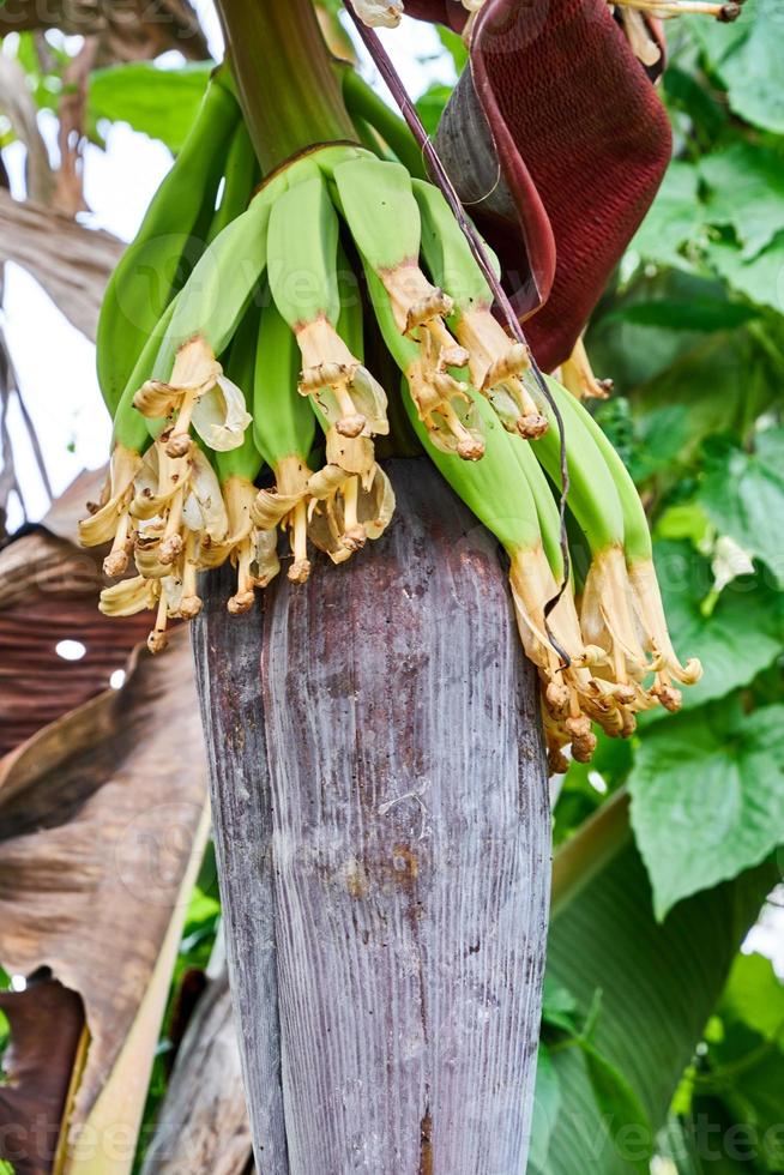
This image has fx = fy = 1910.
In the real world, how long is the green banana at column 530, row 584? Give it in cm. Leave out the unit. 13.2
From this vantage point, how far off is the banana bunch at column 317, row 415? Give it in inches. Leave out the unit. 25.0
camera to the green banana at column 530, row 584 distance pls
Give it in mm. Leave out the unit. 626
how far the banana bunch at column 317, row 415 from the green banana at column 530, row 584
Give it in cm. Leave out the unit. 9.0
